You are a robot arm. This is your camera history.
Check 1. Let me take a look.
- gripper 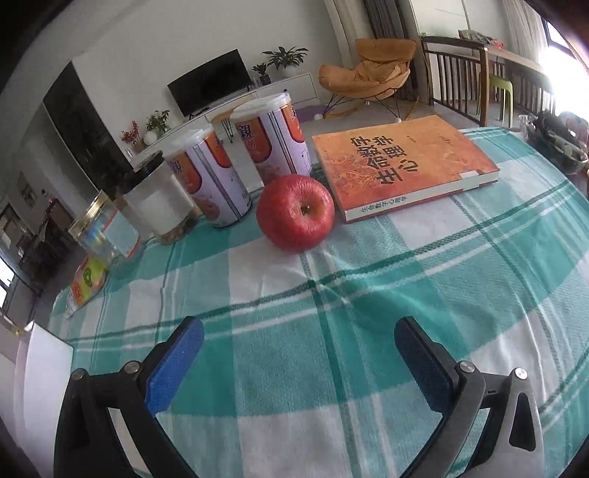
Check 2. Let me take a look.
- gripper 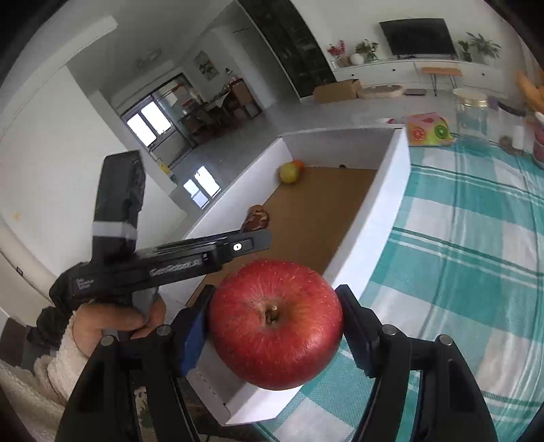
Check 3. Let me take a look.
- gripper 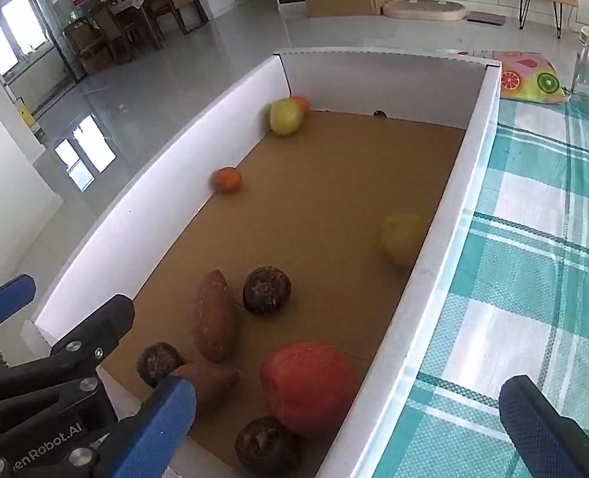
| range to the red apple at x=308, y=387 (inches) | 8.1 |
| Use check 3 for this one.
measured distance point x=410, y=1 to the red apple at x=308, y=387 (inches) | 115.1 |
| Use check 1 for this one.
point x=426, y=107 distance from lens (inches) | 56.3 |
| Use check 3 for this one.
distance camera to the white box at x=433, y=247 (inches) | 7.8 |
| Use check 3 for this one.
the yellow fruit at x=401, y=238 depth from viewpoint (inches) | 10.9 |
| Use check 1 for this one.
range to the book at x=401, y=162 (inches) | 8.3 |
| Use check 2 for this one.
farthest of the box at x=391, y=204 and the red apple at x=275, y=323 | box |
